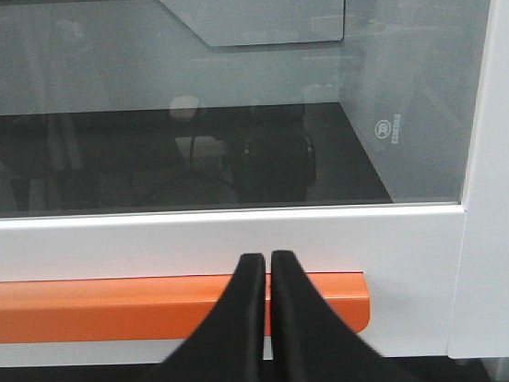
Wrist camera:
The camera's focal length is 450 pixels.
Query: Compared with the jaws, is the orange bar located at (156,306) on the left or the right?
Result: Left.
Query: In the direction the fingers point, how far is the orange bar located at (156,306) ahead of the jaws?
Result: I'd say 10.4 centimetres.
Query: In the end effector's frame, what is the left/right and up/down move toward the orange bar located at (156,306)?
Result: Shift 5.8 centimetres to the left and 8.7 centimetres down.
